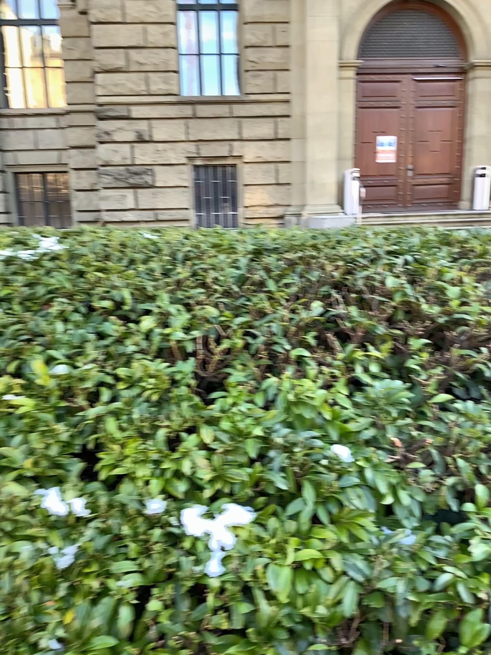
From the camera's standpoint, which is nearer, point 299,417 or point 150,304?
point 299,417

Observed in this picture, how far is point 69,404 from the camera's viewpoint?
63.5 inches

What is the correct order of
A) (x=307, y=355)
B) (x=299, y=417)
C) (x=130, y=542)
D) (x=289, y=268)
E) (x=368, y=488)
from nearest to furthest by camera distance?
(x=130, y=542) < (x=368, y=488) < (x=299, y=417) < (x=307, y=355) < (x=289, y=268)

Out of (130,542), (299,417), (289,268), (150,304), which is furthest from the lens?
(289,268)

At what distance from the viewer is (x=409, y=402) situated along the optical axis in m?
1.77

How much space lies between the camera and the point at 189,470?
146 centimetres

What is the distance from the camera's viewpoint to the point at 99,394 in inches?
64.1

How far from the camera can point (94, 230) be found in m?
2.51

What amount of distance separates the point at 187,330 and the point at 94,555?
2.78 feet

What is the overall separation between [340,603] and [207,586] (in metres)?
0.31

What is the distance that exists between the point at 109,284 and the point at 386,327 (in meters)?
1.17

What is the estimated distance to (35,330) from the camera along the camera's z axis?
6.12 ft

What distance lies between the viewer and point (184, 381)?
5.57 feet

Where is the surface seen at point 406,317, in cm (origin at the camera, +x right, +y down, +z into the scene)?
(70, -1, 233)

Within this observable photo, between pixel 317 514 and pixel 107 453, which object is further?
pixel 107 453

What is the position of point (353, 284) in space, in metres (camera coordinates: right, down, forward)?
(0.46, -0.15, 2.28)

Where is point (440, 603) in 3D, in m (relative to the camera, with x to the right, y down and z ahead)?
(0.44, 0.64, 1.22)

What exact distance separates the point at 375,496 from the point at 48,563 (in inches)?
32.4

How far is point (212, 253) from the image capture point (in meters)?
2.33

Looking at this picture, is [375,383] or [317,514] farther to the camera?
[375,383]

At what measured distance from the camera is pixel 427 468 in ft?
4.83

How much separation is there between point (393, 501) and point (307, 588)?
1.06ft

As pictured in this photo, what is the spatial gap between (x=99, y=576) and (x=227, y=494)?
368mm
